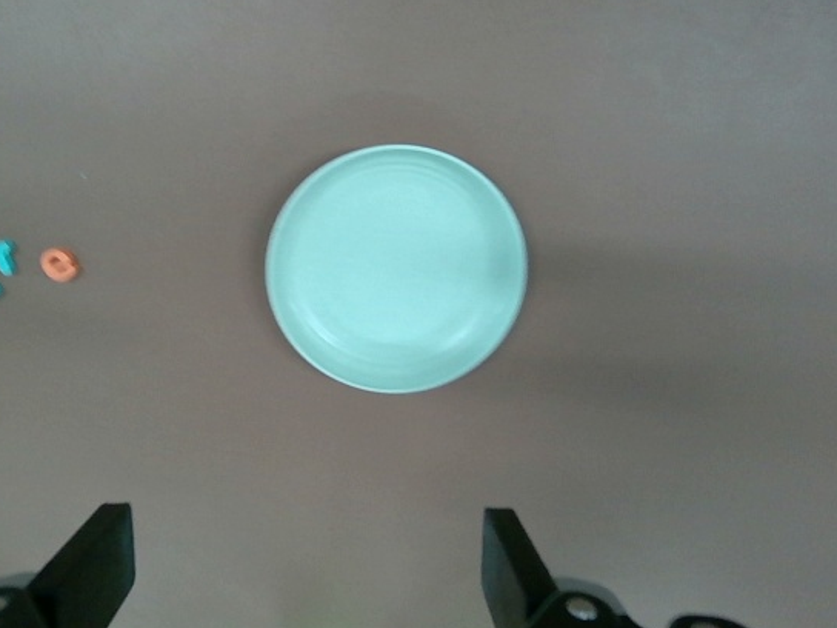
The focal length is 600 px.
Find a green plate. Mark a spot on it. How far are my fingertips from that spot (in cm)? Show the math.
Where the fingertips would meet: at (313, 520), depth ≈ 16.4 cm
Green plate: at (399, 248), depth ≈ 47.3 cm
Forward = object depth - fingertip depth = 47.3 - 16.4 = 30.9 cm
Right of the fingertips ≈ 4.7 cm
Down from the fingertips ≈ -10.4 cm
Total distance = √(forward² + right² + down²) = √(30.9² + 4.7² + (-10.4)²) = 32.9 cm
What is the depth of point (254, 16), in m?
0.427
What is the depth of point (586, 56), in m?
0.429
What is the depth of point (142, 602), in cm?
60.9
